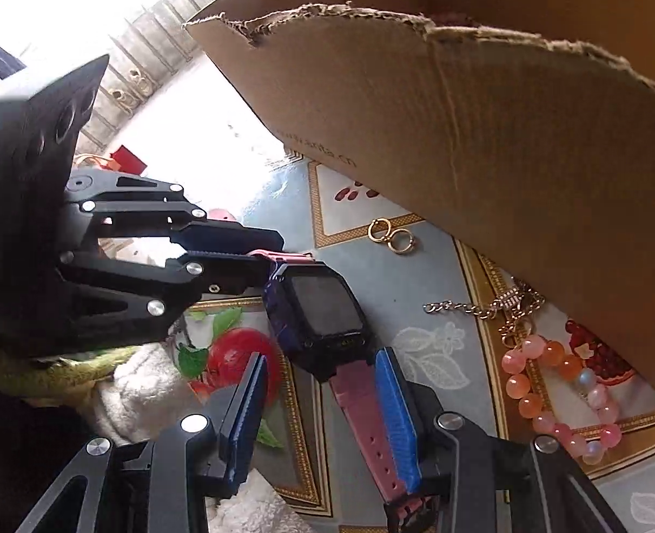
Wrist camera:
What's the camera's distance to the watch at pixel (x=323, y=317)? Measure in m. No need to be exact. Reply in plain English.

The range from the camera to the watch at pixel (x=323, y=317) is 0.14m.

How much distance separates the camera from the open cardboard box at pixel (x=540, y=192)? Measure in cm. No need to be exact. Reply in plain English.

From where the picture was taken, the open cardboard box at pixel (x=540, y=192) is about 9cm away.

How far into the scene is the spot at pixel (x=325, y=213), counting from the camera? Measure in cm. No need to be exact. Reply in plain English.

The camera is separated from the spot at pixel (x=325, y=213) by 21cm.

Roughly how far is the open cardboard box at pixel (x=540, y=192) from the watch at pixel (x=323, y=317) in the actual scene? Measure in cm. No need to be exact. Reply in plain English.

The open cardboard box at pixel (x=540, y=192) and the watch at pixel (x=323, y=317) are 10cm apart.

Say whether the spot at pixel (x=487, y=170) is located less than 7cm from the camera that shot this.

No.

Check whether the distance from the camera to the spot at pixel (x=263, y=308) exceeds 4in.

Yes.

